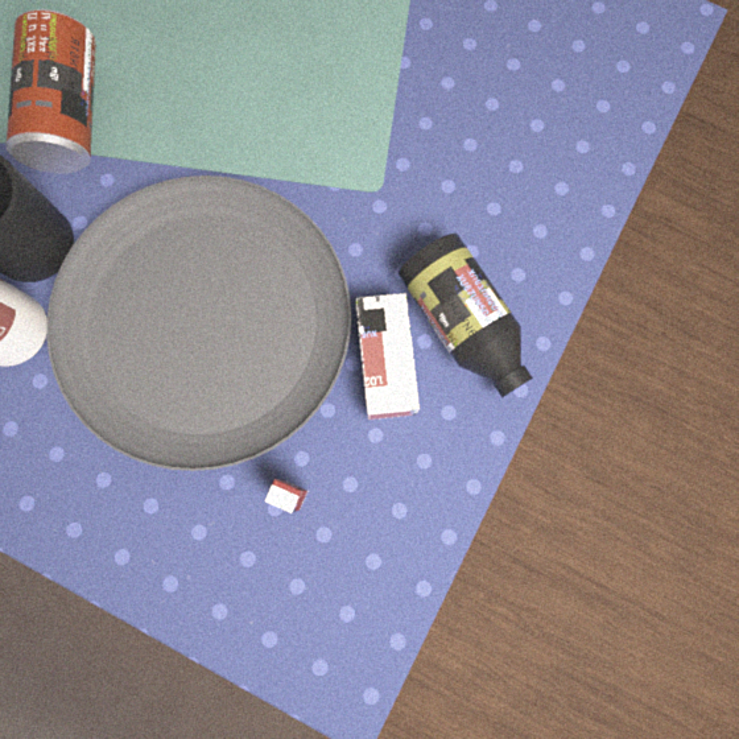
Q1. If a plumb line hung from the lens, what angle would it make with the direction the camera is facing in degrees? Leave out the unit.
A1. 10

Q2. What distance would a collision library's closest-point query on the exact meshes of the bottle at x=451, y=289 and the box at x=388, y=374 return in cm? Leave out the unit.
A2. 0.7

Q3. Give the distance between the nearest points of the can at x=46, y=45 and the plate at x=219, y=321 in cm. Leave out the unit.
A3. 4.5

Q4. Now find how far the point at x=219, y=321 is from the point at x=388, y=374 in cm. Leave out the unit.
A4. 16.1

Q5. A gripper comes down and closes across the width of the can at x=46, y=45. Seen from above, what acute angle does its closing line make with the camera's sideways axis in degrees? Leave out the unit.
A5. 3

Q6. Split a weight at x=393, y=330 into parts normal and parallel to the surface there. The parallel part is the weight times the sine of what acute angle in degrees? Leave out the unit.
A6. 0

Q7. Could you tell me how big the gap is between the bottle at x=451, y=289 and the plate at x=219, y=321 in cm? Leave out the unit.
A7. 4.4

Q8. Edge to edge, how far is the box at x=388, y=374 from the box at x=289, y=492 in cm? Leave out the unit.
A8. 7.8

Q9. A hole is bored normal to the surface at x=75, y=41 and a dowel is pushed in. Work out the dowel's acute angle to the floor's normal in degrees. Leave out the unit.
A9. 55

